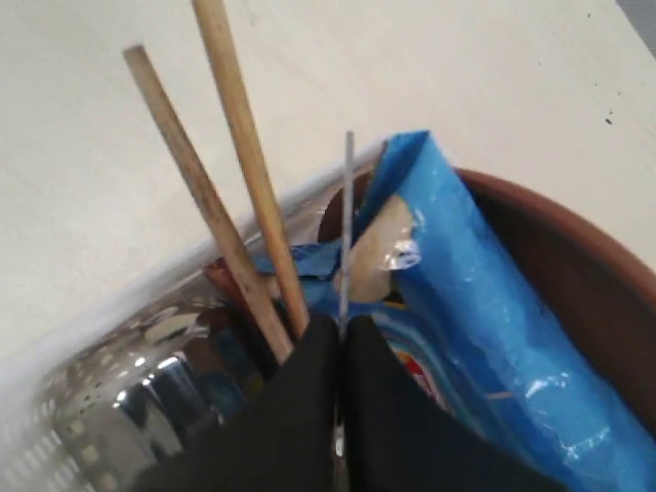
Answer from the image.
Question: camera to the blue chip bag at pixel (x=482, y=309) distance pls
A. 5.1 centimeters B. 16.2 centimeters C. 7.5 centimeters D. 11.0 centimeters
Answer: D. 11.0 centimeters

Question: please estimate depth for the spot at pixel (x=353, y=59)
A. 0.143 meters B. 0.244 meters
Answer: B. 0.244 meters

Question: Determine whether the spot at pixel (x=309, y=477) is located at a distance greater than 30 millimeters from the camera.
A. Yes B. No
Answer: A. Yes

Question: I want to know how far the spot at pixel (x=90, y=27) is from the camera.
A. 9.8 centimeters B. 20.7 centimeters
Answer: B. 20.7 centimeters

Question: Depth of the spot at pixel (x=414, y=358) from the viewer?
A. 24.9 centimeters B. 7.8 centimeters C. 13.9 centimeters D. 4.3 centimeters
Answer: C. 13.9 centimeters

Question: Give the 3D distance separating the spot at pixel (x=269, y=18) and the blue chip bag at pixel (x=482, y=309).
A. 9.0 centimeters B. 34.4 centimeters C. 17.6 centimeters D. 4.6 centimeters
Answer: C. 17.6 centimeters

